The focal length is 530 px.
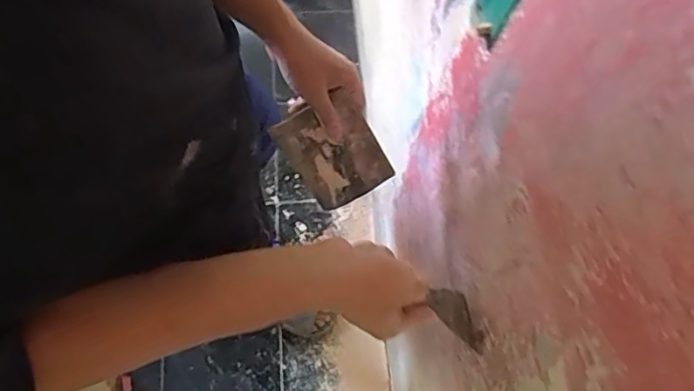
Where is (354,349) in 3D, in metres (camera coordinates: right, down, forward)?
(0.019, 0.399, 1.385)

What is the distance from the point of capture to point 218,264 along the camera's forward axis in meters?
0.413

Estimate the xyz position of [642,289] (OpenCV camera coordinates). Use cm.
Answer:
(16.3, 5.2, 30.0)

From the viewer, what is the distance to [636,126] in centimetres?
29.4

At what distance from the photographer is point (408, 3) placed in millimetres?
839

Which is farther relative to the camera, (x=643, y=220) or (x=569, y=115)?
(x=569, y=115)

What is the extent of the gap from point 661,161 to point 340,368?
120.9 cm

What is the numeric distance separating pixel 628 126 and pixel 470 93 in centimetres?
27.5

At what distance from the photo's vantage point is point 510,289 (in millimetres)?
492

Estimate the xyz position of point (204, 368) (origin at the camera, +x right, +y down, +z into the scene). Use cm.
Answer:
(-36.7, 44.6, 136.2)

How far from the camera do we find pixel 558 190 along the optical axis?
386mm

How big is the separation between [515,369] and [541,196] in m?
0.176

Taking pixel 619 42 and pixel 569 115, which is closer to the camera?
pixel 619 42

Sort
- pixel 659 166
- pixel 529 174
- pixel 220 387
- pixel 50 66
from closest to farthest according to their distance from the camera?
1. pixel 659 166
2. pixel 50 66
3. pixel 529 174
4. pixel 220 387

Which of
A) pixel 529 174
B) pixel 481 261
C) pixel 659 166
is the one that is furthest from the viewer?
pixel 481 261

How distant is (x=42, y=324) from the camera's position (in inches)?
13.27

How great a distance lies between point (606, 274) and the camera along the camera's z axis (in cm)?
33.5

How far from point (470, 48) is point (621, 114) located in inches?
10.64

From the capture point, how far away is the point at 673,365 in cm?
27.8

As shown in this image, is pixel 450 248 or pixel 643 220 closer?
pixel 643 220

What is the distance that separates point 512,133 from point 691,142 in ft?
0.682

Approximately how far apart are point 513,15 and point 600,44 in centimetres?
14.1

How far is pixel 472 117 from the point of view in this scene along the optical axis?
0.563m
